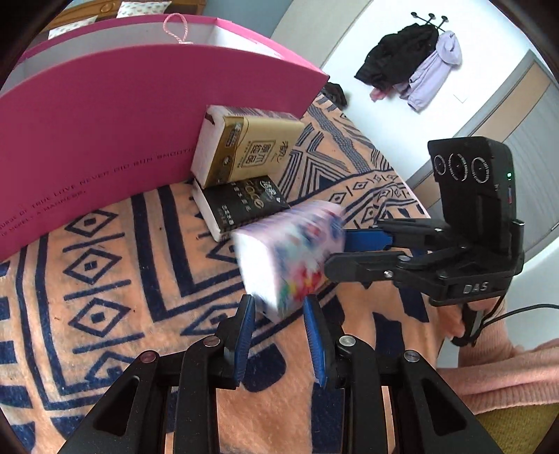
<question>How far is the spot at pixel (335, 162) from where the picture was taken? Answer in a sentence.</question>
<answer>The estimated depth of the spot at pixel (335, 162) from the camera is 27.2 centimeters.</answer>
<question>Find out if the spot at pixel (219, 196) is farther than 20 centimeters from the camera</question>
<answer>no</answer>
<question>distance camera the spot at pixel (122, 201)
Answer in a sentence.</question>
<answer>The estimated depth of the spot at pixel (122, 201) from the camera is 12.1 centimeters.</answer>
<question>camera to the spot at pixel (196, 326) distance pls
Answer in a sentence.</question>
<answer>The spot at pixel (196, 326) sits 11.1 centimeters from the camera.</answer>
<question>depth from camera for the spot at pixel (172, 202)
Answer in a sentence.</question>
<answer>The distance from the camera to the spot at pixel (172, 202) is 14.0 centimeters.</answer>
<question>What distance is the spot at pixel (221, 232) from the camera at? Answer in a sentence.</question>
<answer>Measured from the camera, the spot at pixel (221, 232) is 13.3 centimeters away.</answer>
<question>What's the spatial distance between the spot at pixel (219, 196) and the spot at pixel (122, 201)? Answer in a sentence.</question>
<answer>The Euclidean distance from the spot at pixel (219, 196) to the spot at pixel (122, 201) measures 7.3 centimeters.</answer>
